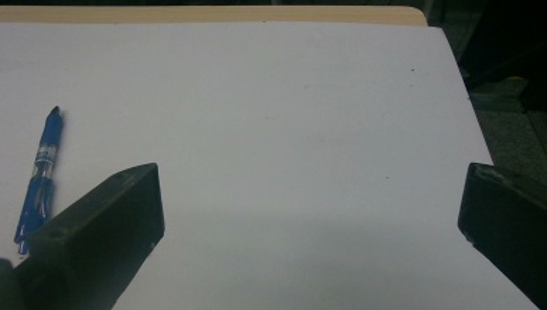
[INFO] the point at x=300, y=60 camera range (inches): 12.0
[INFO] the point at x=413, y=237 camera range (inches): 7.0
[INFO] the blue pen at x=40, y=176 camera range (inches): 8.9
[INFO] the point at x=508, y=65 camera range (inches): 39.5
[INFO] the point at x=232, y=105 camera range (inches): 10.6
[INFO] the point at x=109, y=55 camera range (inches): 13.7
